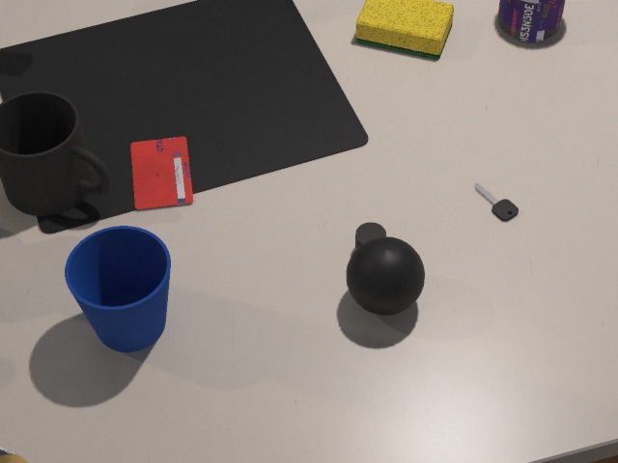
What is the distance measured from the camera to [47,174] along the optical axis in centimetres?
104.0

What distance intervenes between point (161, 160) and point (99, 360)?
0.226 m

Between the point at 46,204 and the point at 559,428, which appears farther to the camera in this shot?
the point at 46,204

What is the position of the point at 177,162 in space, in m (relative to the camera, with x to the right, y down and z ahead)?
(-0.126, -0.066, 1.120)

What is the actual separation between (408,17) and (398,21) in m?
0.013

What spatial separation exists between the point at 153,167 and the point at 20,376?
0.248 m

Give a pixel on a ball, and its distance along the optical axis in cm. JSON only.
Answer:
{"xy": [385, 276], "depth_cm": 96.0}

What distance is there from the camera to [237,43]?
1227 millimetres

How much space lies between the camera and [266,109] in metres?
1.165

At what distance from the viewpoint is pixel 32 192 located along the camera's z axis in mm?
1056

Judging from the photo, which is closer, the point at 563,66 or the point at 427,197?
the point at 427,197

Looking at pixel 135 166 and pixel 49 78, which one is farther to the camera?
pixel 49 78

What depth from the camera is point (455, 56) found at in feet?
3.978

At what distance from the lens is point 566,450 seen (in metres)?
0.923

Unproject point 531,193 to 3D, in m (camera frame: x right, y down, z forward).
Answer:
(0.207, -0.035, 1.093)

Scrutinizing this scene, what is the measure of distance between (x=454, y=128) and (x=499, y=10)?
0.161 meters

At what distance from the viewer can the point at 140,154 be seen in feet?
3.698

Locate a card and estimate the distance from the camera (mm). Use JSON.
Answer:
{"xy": [161, 173], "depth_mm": 1112}

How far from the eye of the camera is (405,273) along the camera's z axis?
0.963 meters
